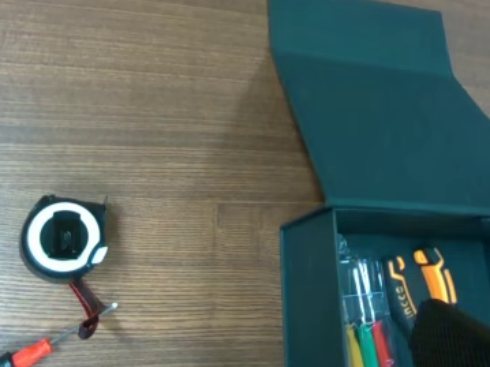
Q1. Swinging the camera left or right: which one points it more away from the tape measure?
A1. right

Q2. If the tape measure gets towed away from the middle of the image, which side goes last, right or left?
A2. right

